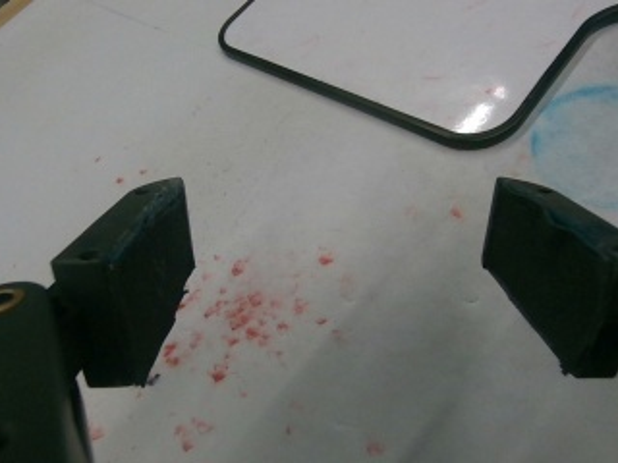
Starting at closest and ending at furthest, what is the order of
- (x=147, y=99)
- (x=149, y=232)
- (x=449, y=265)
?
(x=149, y=232) < (x=449, y=265) < (x=147, y=99)

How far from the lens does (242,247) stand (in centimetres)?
15.4

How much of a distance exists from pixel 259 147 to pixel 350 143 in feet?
0.13

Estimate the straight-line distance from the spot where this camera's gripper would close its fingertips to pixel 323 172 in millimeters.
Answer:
55

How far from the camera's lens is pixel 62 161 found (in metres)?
0.21

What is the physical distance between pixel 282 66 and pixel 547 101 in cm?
11.0

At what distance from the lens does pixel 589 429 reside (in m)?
0.10

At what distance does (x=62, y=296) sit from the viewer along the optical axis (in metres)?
0.07

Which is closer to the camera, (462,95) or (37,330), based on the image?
(37,330)

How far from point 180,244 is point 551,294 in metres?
0.08

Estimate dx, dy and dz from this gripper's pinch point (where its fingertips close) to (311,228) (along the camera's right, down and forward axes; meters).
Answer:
(-0.006, 0.004, 0.042)

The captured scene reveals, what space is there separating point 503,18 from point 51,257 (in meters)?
0.21

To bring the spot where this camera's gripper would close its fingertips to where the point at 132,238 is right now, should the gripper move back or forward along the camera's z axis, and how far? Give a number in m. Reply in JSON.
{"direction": "back", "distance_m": 0.028}

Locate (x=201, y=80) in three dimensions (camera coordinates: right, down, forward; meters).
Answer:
(-0.053, -0.076, 0.210)

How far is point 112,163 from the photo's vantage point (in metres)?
0.20

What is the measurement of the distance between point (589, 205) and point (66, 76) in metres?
0.28

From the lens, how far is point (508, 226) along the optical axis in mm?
96

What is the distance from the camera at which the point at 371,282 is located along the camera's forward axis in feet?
0.44

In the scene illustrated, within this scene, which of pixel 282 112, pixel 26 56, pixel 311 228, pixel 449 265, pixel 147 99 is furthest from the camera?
pixel 26 56

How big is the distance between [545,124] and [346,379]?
10.7cm

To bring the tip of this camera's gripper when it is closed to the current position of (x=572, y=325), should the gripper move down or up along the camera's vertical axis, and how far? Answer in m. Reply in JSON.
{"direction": "down", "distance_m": 0.022}

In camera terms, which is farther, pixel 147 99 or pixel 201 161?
pixel 147 99

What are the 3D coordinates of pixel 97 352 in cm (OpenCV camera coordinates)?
(-3.8, 2.2, 7.7)

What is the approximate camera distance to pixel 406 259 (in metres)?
0.13

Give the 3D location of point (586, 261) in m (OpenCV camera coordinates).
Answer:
(0.049, 0.005, 0.073)

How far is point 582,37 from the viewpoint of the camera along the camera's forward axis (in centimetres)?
15.0

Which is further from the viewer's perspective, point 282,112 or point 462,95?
point 282,112
